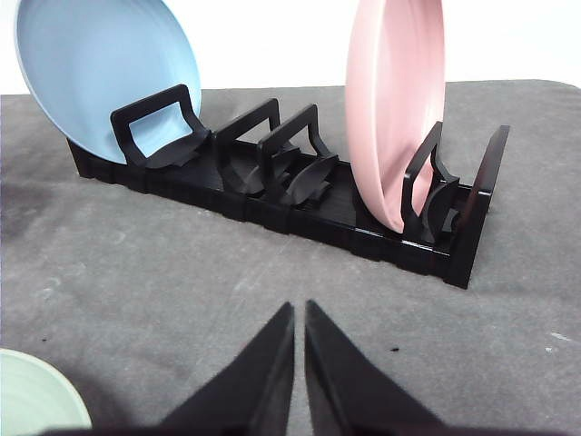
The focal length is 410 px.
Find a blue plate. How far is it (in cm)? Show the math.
Position in the image: (104, 74)
Endpoints: (25, 81), (200, 81)
Span in the image = 200 - 25 = 175 px
Physical span ~ 18.9 cm
Distance from the camera = focal length * physical span / span in the image = 410 * 18.9 / 175 = 44.3 cm
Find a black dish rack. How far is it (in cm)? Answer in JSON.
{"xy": [300, 194], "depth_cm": 36.5}
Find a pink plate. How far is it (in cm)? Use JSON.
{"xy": [396, 104], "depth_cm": 34.5}
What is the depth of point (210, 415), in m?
0.07
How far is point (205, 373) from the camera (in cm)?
24.0
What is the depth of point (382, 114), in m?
0.33
